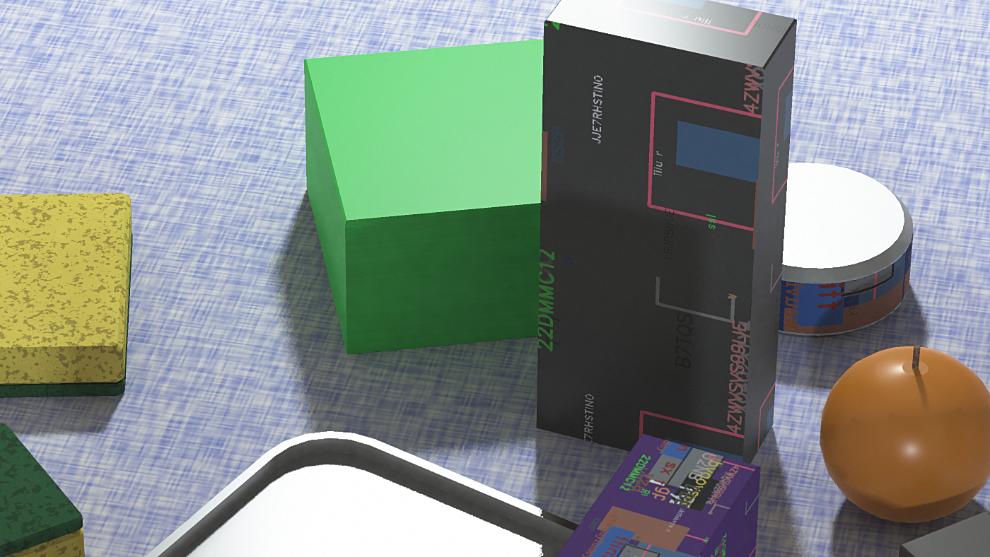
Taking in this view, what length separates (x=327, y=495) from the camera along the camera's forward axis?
162.9 centimetres

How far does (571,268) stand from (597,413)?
68 millimetres

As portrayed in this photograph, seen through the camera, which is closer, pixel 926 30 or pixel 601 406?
pixel 601 406

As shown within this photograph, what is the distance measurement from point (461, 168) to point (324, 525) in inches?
6.82

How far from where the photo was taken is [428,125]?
1.728 metres

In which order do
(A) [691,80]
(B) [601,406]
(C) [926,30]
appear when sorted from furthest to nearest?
(C) [926,30]
(B) [601,406]
(A) [691,80]

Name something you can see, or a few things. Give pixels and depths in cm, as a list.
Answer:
- box (662, 221): 158.9 cm

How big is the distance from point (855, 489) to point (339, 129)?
276mm

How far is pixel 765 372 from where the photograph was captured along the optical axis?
5.384ft

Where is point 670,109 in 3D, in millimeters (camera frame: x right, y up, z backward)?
(65, 63, -1560)

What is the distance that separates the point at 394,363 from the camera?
5.595 feet

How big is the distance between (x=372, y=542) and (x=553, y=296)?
11.9 centimetres

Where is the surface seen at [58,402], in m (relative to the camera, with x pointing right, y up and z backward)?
(-0.175, -0.050, -1.682)

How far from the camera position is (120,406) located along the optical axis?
1.680m

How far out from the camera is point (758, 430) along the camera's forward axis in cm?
165.2

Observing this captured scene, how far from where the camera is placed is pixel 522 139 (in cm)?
172.0

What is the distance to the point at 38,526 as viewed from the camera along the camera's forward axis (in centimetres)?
156.4

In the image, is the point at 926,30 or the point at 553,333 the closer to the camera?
the point at 553,333
